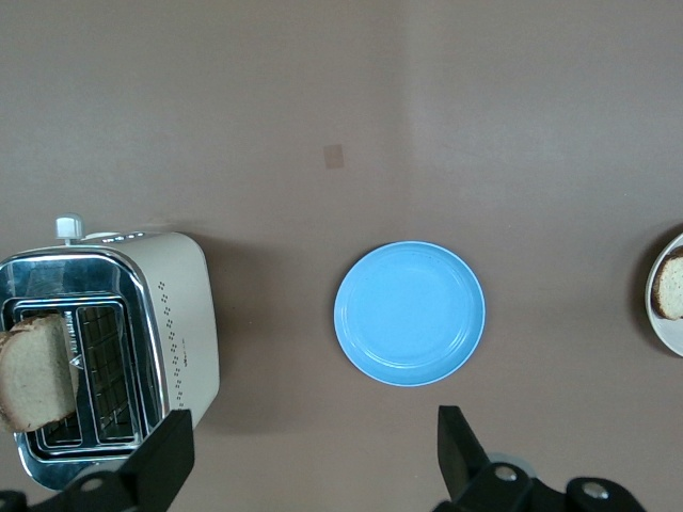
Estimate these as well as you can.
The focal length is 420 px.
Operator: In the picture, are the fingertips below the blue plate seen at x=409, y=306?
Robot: yes
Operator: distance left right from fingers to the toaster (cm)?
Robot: left by 18.7
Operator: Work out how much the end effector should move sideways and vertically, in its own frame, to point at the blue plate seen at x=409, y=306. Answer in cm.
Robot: right by 9.6 and down by 3.4
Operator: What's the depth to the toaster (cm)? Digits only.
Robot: 37.7
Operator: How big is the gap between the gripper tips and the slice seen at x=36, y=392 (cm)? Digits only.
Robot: 34.9
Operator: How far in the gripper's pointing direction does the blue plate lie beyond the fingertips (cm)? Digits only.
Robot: 39.2
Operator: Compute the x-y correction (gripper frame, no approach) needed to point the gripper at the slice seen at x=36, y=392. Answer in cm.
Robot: left by 27.2 and down by 7.6
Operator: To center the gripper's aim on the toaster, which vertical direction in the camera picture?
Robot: up
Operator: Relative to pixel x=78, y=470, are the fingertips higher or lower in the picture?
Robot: higher
